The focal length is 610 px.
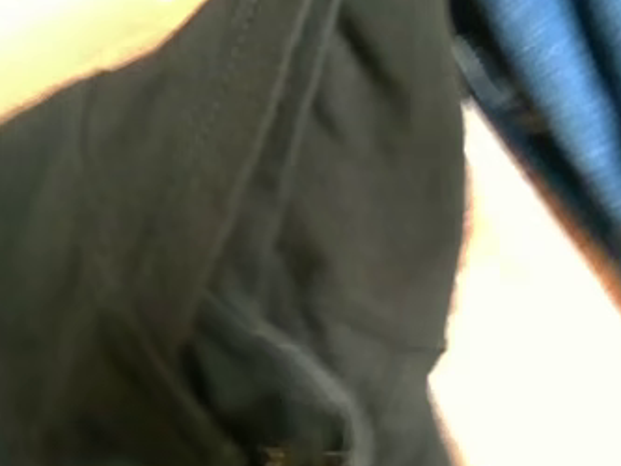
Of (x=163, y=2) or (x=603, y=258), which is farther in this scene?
(x=603, y=258)

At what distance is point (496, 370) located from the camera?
0.257 metres

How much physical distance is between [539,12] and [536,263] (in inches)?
4.19

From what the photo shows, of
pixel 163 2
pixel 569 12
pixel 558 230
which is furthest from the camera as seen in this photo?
pixel 558 230

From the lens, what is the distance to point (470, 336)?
257 millimetres

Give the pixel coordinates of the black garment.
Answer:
(237, 245)

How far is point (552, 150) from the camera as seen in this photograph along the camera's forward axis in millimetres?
260

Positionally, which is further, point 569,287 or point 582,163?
point 569,287

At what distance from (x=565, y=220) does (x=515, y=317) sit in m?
0.052

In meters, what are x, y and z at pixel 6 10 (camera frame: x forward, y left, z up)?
(0.236, 0.119, 0.087)

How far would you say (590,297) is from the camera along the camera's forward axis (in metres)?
0.274

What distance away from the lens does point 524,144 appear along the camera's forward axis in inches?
10.51

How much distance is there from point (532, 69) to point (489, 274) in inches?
3.41

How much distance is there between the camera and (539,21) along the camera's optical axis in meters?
0.221

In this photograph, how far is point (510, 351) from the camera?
260 mm

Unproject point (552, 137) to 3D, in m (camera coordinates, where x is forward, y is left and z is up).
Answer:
(0.254, -0.100, 0.039)

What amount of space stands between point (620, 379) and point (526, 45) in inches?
6.03

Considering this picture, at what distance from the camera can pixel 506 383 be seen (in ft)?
0.843
